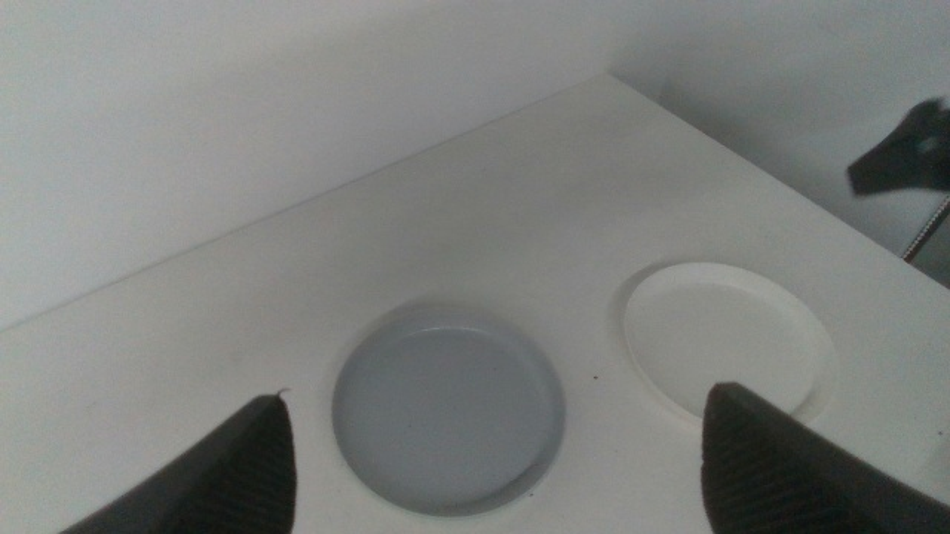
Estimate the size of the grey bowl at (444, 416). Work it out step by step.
True size ~ 18.3 cm
Edges: (371, 489), (524, 336)
Size in the image = sqrt((524 - 371)**2 + (489 - 336)**2) = 216 px
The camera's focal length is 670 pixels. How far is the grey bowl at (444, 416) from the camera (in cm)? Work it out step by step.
Depth = focal length * true size / size in the image = 670 * 18.3 / 216 = 56.8 cm
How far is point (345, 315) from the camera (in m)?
0.618
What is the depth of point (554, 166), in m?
0.777
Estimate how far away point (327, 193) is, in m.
0.728
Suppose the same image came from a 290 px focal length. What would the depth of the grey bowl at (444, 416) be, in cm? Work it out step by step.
Depth = focal length * true size / size in the image = 290 * 18.3 / 216 = 24.6 cm
